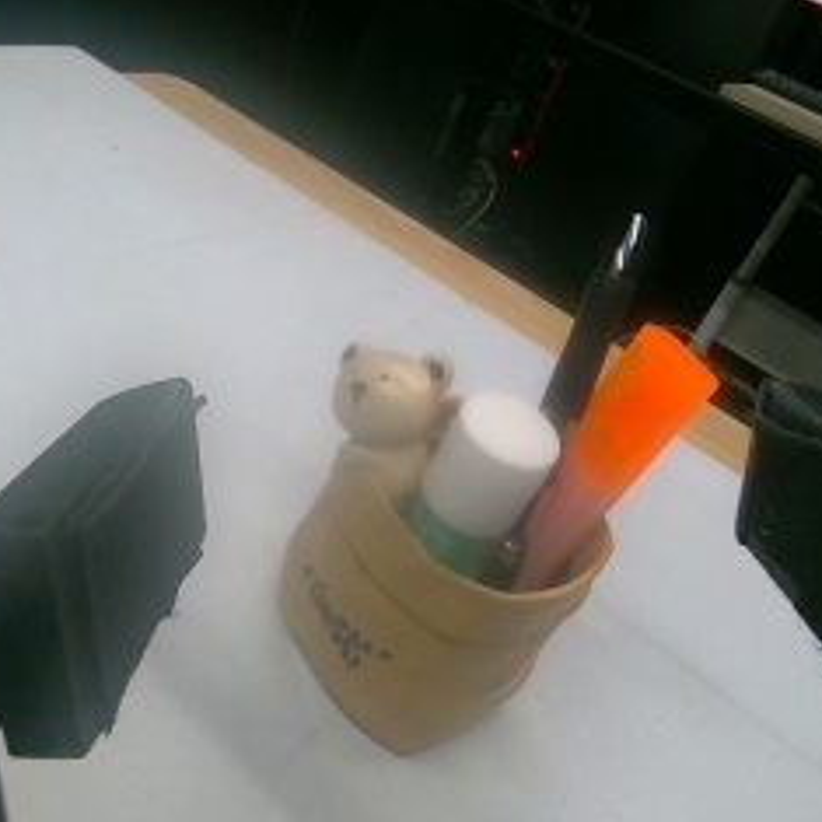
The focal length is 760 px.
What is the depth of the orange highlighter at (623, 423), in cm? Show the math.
True size ≈ 6.7 cm
Edges: (524, 541), (687, 349)
Apparent size = √((687 - 524)² + (541 - 349)²) = 252 px
Distance from the camera = focal length × true size / apparent size = 760 × 6.7 / 252 = 20.2 cm
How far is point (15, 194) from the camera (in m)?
0.400
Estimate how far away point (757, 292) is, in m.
1.574
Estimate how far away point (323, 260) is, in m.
0.449
